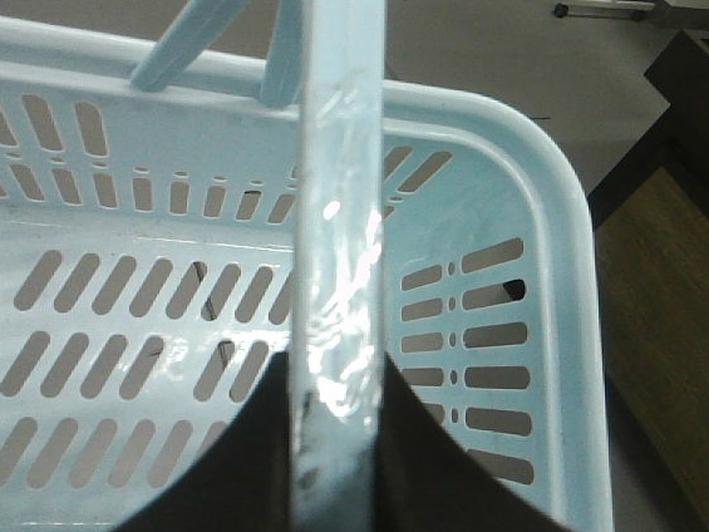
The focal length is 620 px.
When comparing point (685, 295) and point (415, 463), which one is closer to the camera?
point (415, 463)

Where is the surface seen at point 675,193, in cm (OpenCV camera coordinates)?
(60.7, -13.8, 120.9)

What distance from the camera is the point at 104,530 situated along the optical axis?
0.29 m

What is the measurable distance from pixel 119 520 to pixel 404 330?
160mm

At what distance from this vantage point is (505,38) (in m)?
2.47

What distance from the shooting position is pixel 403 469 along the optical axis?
0.262ft

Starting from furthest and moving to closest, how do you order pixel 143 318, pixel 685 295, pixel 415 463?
pixel 685 295
pixel 143 318
pixel 415 463

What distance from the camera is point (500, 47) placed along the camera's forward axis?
2412mm

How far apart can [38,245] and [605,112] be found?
2.40 meters

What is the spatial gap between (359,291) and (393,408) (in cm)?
1.8

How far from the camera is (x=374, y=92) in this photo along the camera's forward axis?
0.10m

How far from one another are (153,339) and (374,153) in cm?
24.4

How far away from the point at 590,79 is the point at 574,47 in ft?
0.72

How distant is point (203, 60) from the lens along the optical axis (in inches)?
7.98

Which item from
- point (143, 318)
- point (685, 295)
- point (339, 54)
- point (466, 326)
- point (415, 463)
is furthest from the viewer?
point (685, 295)

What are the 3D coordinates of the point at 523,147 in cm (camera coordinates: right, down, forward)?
(6.2, -4.3, 22.8)

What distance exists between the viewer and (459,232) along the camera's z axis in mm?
275

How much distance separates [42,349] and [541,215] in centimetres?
23.6

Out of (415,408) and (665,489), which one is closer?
(415,408)

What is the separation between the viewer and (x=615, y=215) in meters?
1.33

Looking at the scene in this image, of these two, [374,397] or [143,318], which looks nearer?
[374,397]

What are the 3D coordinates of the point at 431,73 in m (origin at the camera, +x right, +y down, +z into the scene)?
(0.265, -0.669, 2.148)

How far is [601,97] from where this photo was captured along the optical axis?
242.2 centimetres
